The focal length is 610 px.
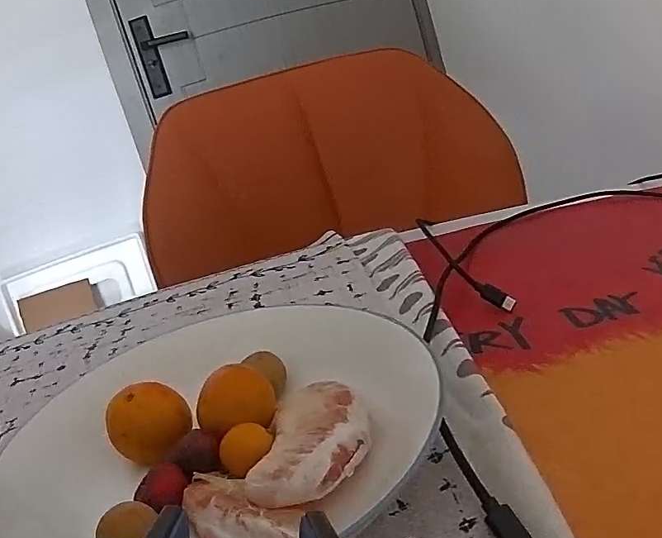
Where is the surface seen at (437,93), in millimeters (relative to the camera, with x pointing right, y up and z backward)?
(143, 231, -781)

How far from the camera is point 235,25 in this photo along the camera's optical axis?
1.581m

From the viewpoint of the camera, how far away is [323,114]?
2.639 feet

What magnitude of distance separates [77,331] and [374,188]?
440 mm

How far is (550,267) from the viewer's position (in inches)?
16.21

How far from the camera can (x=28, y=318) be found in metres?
1.672

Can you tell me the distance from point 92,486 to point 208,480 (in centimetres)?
7.4

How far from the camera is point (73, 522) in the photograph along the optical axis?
236 mm

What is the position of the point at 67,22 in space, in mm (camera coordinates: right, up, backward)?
(-690, 709, -1500)

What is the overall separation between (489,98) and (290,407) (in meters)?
1.369

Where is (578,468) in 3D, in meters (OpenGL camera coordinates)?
(0.103, -0.076, -0.228)

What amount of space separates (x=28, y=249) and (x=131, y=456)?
161.9cm

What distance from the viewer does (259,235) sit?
75.2 cm

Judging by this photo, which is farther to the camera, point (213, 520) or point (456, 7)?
point (456, 7)

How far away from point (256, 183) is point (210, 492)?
580mm

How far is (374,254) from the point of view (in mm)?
472

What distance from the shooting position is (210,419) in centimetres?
26.5

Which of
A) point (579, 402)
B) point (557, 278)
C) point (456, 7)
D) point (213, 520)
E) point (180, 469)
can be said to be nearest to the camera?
point (213, 520)

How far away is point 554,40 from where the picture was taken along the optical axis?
106.8 centimetres

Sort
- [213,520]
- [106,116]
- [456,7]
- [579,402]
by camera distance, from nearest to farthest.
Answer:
[213,520] → [579,402] → [456,7] → [106,116]

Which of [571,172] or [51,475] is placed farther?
[571,172]

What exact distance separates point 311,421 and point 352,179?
58.9cm

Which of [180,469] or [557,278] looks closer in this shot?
[180,469]
